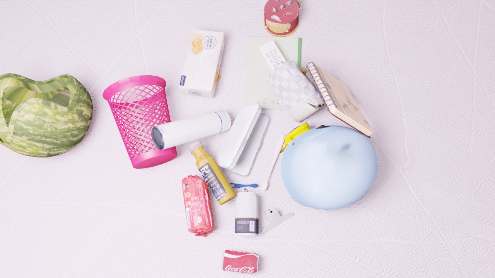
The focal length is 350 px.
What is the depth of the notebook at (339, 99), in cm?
95.8
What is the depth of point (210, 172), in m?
0.954
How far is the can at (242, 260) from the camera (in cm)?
93.7
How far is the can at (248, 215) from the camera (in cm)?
96.8
